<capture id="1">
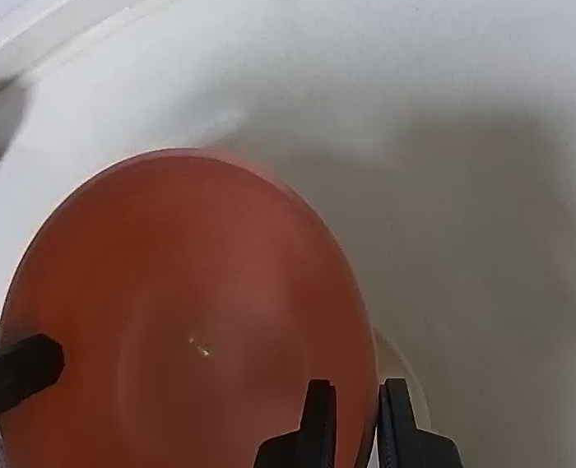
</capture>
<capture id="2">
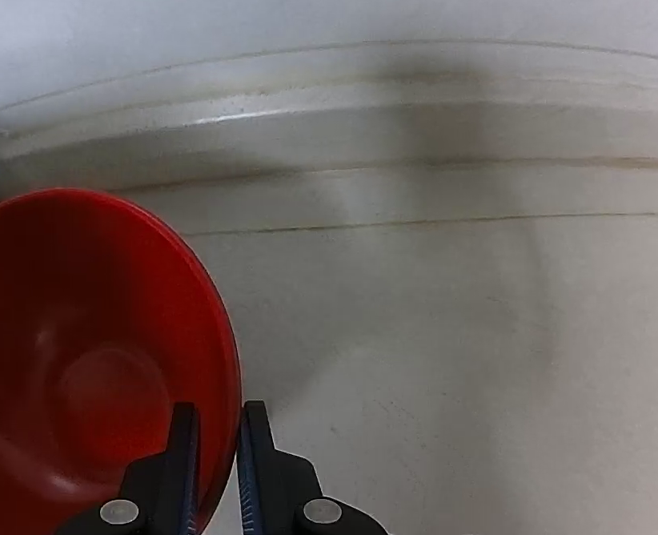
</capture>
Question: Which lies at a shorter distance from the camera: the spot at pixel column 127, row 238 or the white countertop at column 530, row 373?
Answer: spot at pixel column 127, row 238

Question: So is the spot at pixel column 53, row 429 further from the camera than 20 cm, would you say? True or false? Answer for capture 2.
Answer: False

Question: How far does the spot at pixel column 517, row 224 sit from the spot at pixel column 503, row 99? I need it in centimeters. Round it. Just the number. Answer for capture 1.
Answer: 8

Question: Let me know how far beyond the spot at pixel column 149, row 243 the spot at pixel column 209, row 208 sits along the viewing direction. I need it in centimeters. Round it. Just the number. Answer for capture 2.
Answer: 9

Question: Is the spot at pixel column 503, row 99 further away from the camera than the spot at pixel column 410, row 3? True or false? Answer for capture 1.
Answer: False

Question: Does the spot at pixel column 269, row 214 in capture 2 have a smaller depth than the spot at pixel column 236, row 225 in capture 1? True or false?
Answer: False

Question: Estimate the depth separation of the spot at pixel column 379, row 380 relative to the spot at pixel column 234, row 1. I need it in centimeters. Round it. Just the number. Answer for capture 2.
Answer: 3

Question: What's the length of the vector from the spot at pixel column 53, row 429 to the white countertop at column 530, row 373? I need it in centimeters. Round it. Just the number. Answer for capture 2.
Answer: 18

